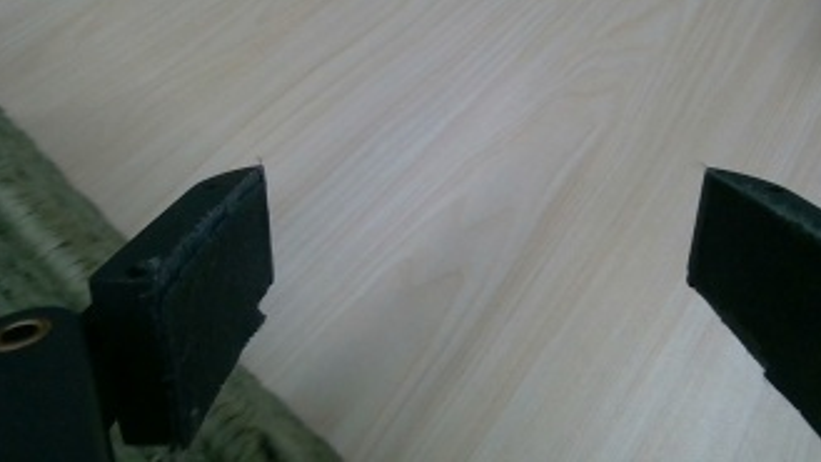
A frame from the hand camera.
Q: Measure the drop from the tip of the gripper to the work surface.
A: approximately 0.137 meters
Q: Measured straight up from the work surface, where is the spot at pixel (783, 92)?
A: approximately 0.000 meters
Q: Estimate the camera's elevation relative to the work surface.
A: approximately 0.238 meters
